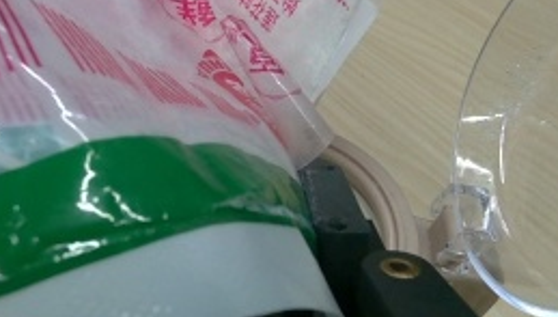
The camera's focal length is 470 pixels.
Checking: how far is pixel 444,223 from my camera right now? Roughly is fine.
I'd estimate 5 inches.
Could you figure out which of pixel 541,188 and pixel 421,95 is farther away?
Pixel 421,95.
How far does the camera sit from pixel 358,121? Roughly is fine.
It's 11 inches away.
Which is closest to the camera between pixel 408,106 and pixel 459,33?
Pixel 408,106 is closer.
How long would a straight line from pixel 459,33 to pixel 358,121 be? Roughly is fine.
They're about 5 inches apart.
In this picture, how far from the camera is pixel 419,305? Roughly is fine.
About 3 inches.
